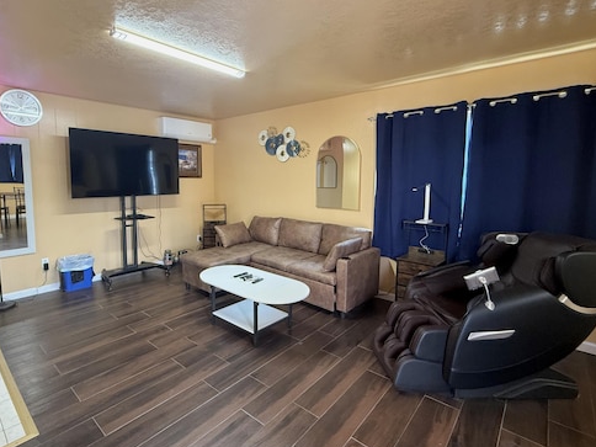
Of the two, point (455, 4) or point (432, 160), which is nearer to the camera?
point (455, 4)

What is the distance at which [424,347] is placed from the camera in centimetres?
218

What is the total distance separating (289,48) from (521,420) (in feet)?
9.73

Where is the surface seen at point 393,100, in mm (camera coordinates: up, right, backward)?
(1423, 1067, -3645)

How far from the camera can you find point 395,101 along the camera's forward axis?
3.63 metres

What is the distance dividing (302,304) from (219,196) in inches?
115

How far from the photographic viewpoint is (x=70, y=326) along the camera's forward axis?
114 inches

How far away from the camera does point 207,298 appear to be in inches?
147

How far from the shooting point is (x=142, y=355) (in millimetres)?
2527

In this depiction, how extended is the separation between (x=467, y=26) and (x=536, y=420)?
8.45 ft

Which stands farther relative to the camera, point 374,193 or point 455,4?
point 374,193

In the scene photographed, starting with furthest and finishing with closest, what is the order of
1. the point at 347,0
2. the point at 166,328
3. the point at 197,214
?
the point at 197,214 > the point at 166,328 > the point at 347,0

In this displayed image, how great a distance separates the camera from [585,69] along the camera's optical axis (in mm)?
2735

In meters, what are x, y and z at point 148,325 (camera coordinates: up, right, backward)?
(-1.01, -1.50, -3.01)

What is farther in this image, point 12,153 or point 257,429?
point 12,153

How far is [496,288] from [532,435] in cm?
82

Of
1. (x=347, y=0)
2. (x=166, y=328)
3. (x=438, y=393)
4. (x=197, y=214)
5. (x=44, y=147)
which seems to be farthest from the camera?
(x=197, y=214)

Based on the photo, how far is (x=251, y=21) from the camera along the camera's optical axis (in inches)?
77.4

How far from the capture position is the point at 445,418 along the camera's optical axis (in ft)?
6.91

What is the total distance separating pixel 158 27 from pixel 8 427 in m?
2.69

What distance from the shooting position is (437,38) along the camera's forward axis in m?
2.41

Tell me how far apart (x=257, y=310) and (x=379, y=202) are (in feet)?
6.33

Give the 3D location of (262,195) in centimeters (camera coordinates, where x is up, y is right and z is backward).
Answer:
(47, -60, -504)
